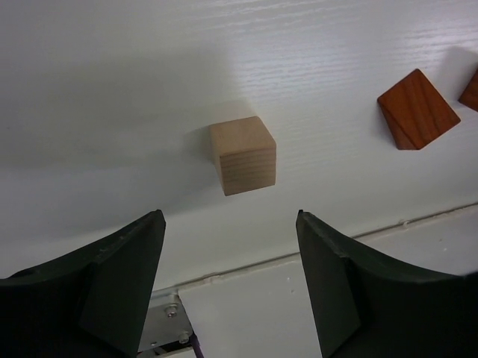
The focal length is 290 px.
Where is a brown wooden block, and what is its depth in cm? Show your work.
Location: (419, 115)
Endpoints: (393, 86), (433, 140)
Apparent size = √((433 − 393)² + (140 − 86)²) = 67 px
Real size ≈ 4.2 cm
Distance = focal length × real size ÷ apparent size = 290 × 4.2 ÷ 67 = 18.2 cm
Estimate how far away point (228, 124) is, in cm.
16.3
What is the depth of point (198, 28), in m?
0.131
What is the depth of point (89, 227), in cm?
18.8
